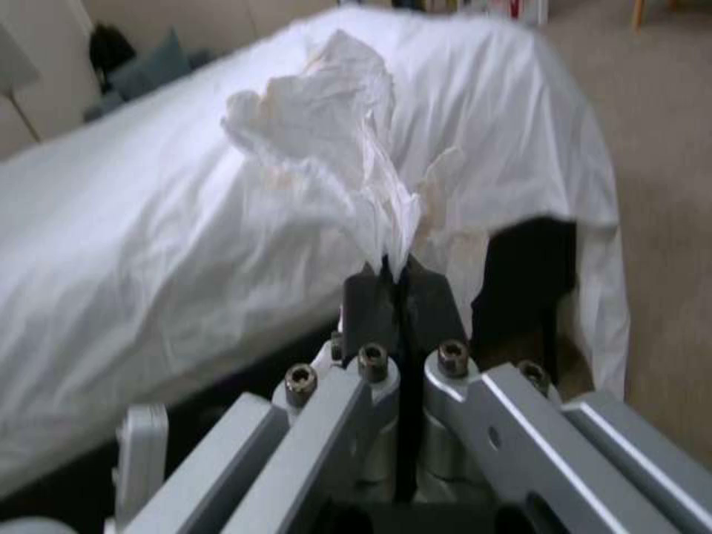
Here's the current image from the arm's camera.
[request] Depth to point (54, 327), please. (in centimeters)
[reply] 46.1
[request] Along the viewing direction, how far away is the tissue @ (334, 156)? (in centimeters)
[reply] 13.8
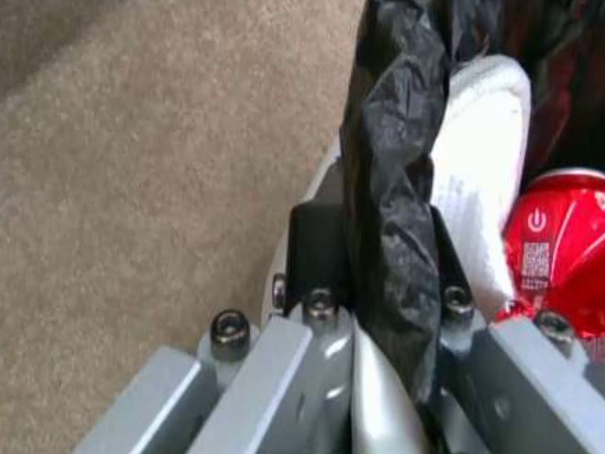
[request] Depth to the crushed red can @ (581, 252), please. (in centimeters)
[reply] 19.4
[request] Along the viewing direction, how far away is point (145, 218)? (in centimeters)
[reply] 35.8
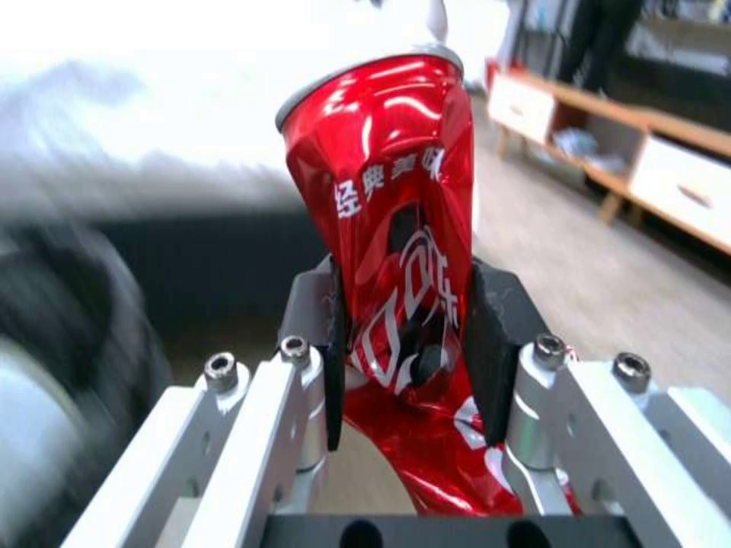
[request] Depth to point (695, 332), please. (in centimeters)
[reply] 118.4
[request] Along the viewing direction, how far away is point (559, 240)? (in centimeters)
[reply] 158.6
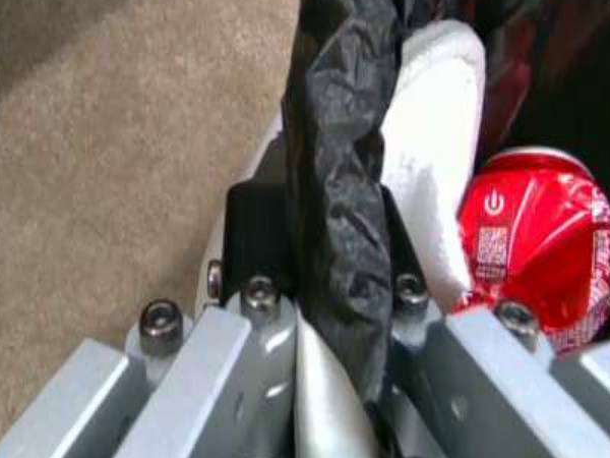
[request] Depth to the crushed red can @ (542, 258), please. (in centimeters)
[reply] 21.5
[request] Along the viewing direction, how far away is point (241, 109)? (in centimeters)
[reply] 44.8
